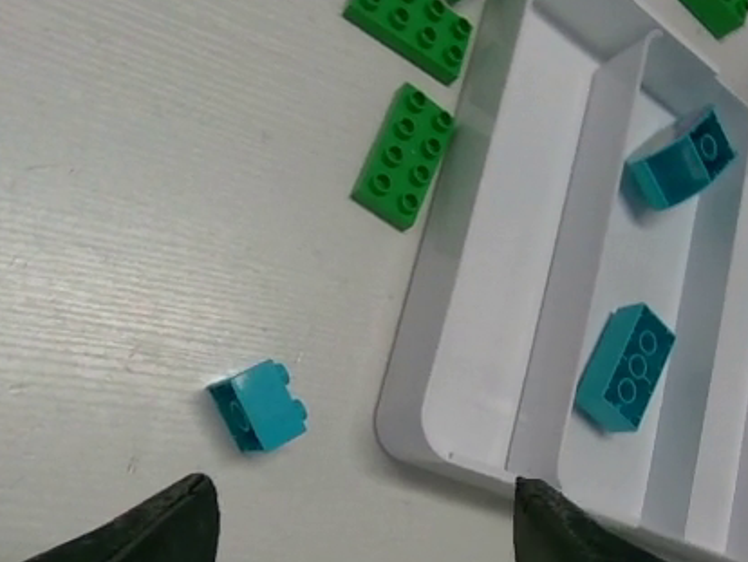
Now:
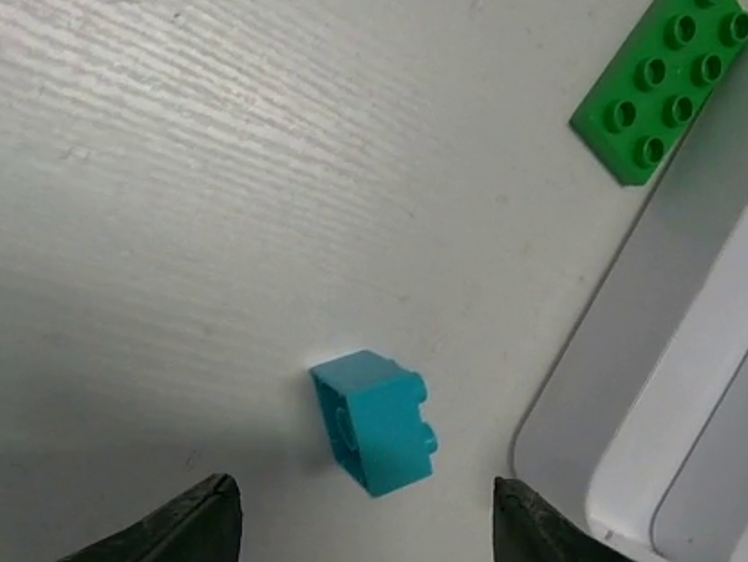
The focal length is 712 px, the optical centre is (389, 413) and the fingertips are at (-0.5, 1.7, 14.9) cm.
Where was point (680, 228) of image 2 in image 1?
[442, 245]
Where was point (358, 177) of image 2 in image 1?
[212, 252]
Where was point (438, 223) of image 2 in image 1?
[276, 274]
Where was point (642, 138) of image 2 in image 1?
[400, 195]
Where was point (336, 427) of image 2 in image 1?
[233, 419]
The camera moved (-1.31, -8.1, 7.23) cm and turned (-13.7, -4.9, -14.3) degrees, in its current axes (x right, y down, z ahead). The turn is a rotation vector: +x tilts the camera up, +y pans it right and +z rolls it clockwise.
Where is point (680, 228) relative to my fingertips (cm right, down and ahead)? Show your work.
Match in image 1: (442, 245)
Lens distortion: small
Corrected for the turn = (442, 245) rotated by (13.7, 4.9, 14.3) degrees = (578, 78)
Shift in y = 78 − 228 = -150 px
Pixels from centre = 78 − 413 = -335 px
Depth = (focal length × move down − pixels from centre × move ahead) / shift = (712 × (-8.1) − (-335) × 7.23) / (-150) = (-5767.2 − (-2422.05)) / (-150) = -3345.15 / (-150) = 22.3 cm
Right of the camera = (x − centre x) × depth / focal length = (680 − 389) × 22.3 / 712 = 9.1 cm
Down from the camera = (y − centre y) × depth / focal length = (228 − 413) × 22.3 / 712 = -5.8 cm
Offset = (right, down, depth) − fingertips = (9.1, -5.8, 22.3) − (-0.5, 1.7, 14.9) = (9.6, -7.5, 7.4) cm
Between the fingers? no
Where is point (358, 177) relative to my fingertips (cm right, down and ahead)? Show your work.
Match in image 1: (212, 252)
Lens distortion: small
Corrected for the turn = (212, 252) rotated by (13.7, 4.9, 14.3) degrees = (332, 29)
Shift in y = 29 − 177 = -148 px
Pixels from centre = 29 − 413 = -384 px
Depth = (focal length × move down − pixels from centre × move ahead) / shift = (712 × (-8.1) − (-384) × 7.23) / (-148) = (-5767.2 − (-2776.32)) / (-148) = -2990.88 / (-148) = 20.2 cm
Right of the camera = (x − centre x) × depth / focal length = (358 − 389) × 20.2 / 712 = -0.9 cm
Down from the camera = (y − centre y) × depth / focal length = (177 − 413) × 20.2 / 712 = -6.7 cm
Offset = (right, down, depth) − fingertips = (-0.9, -6.7, 20.2) − (-0.5, 1.7, 14.9) = (-0.4, -8.4, 5.3) cm
Between the fingers? no
